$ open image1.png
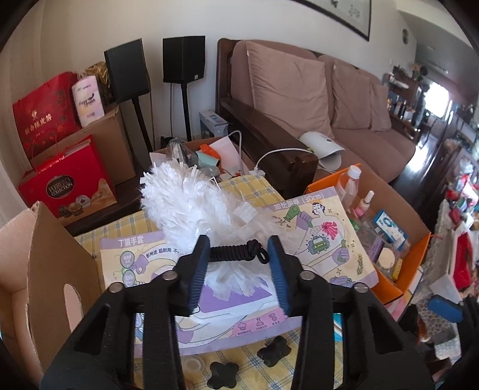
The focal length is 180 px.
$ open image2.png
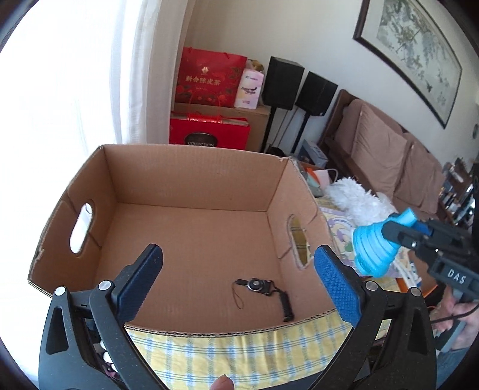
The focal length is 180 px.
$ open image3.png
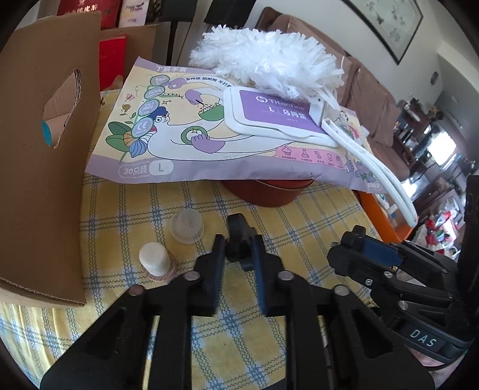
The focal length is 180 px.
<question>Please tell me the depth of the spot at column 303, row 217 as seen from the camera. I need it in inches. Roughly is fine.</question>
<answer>8 inches</answer>
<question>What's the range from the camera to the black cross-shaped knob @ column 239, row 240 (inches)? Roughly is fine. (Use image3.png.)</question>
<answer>5 inches</answer>
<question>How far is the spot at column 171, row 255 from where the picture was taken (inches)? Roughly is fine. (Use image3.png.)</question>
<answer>5 inches</answer>
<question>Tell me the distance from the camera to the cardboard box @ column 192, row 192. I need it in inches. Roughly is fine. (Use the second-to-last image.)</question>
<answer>14 inches</answer>
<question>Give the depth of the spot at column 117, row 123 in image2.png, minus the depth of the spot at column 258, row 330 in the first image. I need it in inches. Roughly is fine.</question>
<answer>4 inches</answer>
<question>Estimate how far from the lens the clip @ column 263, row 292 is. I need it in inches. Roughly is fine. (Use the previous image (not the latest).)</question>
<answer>11 inches</answer>
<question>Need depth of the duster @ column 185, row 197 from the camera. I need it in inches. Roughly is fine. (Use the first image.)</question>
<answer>6 inches</answer>
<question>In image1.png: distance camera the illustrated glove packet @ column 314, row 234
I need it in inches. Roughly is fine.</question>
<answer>8 inches</answer>
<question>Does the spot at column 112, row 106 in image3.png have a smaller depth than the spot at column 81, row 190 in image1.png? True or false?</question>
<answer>True</answer>
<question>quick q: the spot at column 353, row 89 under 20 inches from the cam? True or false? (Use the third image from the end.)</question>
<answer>False</answer>
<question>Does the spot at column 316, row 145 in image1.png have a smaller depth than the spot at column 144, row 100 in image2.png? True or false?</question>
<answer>False</answer>
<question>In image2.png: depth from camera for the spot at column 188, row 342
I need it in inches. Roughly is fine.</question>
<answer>7 inches</answer>
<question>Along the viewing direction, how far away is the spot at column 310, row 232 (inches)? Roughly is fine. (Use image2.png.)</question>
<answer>9 inches</answer>
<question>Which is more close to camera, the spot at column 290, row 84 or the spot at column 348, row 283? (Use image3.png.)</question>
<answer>The spot at column 290, row 84</answer>
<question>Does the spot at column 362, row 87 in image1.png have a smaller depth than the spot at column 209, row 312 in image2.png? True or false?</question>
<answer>False</answer>
